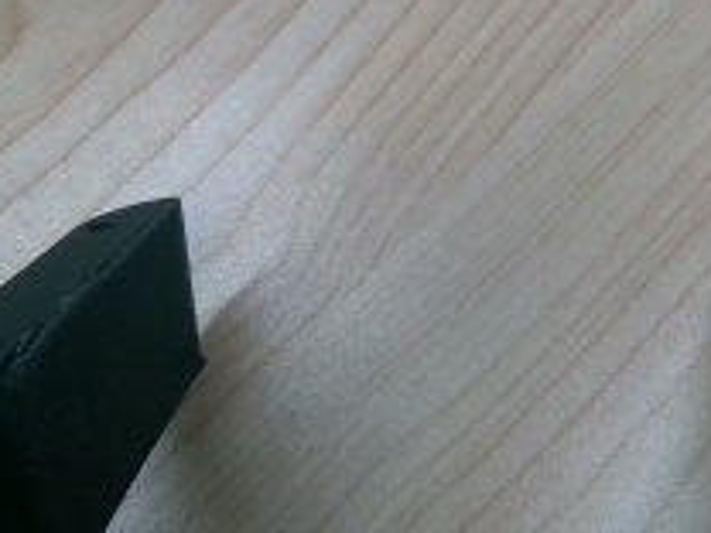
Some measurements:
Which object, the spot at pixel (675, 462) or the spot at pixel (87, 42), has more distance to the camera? The spot at pixel (87, 42)
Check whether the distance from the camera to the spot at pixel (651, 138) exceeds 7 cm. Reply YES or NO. YES
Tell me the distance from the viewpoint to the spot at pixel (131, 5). 13.1 cm
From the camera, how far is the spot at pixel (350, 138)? 11.6 cm
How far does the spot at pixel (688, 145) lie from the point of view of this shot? 11.0 cm
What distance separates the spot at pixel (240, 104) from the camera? 12.1 cm
